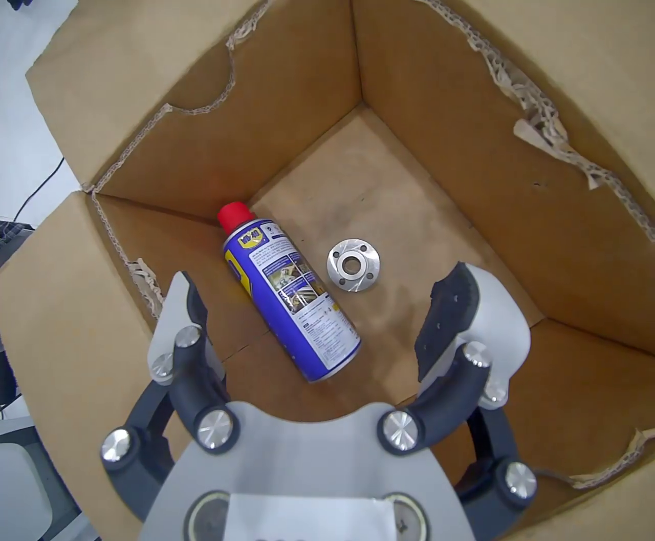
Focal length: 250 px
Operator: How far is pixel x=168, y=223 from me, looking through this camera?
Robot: Its depth is about 212 millimetres.
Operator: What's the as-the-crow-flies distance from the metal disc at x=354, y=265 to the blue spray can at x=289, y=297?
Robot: roughly 85 millimetres
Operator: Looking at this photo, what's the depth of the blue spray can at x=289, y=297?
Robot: About 217 millimetres.
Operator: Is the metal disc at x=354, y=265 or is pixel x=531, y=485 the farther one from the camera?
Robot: My answer is the metal disc at x=354, y=265.
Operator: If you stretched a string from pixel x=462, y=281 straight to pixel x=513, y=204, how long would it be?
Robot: I get 120 millimetres.
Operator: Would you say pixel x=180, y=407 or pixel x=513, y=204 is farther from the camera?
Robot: It would be pixel x=513, y=204.
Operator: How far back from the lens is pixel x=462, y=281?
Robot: Roughly 83 millimetres from the viewpoint.
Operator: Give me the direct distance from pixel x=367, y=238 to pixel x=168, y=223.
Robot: They're about 191 millimetres apart.
